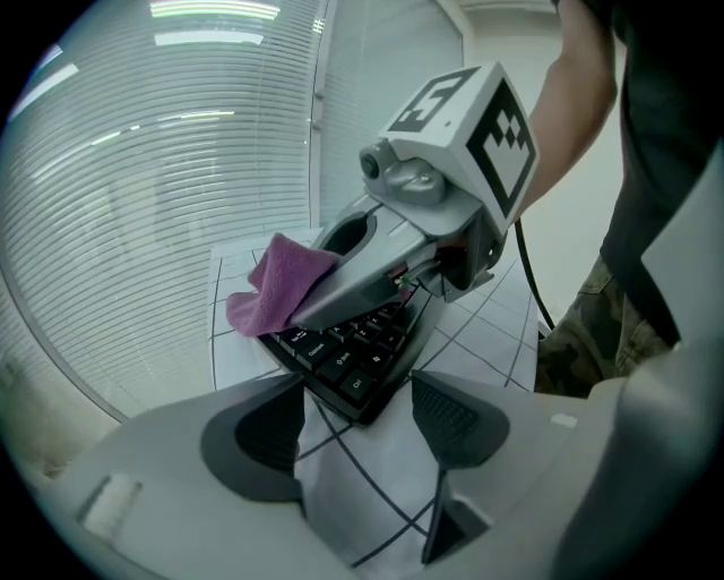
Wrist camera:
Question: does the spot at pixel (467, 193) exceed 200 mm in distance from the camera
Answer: nope

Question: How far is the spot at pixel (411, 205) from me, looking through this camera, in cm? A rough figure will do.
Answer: approximately 10 cm

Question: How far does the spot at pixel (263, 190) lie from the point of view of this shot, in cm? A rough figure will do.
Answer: approximately 42 cm

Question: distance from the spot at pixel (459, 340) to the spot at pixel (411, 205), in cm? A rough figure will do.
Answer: approximately 14 cm

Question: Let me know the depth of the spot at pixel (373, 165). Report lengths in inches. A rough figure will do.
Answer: approximately 4 in

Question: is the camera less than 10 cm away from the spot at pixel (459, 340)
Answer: nope

